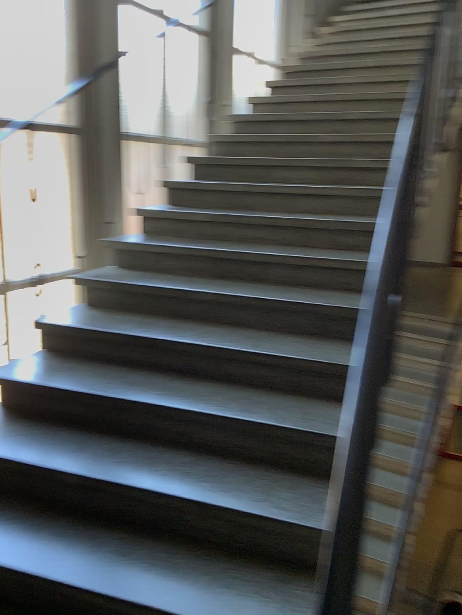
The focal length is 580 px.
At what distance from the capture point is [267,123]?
13.9 feet

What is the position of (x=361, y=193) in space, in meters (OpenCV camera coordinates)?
(0.73, -0.64, 3.19)

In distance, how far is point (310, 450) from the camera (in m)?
2.03

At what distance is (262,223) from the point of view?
10.5 feet

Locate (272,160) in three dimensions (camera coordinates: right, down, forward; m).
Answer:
(0.27, -0.96, 3.76)

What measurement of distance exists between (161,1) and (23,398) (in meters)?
3.48

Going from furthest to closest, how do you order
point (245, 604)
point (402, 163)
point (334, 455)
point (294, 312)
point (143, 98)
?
1. point (143, 98)
2. point (402, 163)
3. point (294, 312)
4. point (245, 604)
5. point (334, 455)

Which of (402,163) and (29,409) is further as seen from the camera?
(402,163)

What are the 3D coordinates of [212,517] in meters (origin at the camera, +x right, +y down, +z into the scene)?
(-0.06, 0.67, 1.86)

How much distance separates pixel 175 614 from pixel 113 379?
109 centimetres

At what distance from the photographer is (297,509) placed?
1770 millimetres

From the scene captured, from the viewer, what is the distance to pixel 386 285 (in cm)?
215

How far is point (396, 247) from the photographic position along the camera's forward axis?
233cm

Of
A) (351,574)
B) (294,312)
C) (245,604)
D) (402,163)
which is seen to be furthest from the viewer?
(402,163)

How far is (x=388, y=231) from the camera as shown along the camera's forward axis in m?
2.43

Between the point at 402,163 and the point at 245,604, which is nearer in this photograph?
the point at 245,604

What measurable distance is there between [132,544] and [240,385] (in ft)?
2.48

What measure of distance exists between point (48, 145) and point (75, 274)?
83cm

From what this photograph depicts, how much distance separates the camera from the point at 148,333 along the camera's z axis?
2.54 meters

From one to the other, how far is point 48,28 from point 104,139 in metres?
0.73

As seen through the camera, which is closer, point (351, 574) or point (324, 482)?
point (351, 574)

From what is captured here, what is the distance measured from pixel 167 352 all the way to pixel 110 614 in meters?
1.06

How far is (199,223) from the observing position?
3323 mm
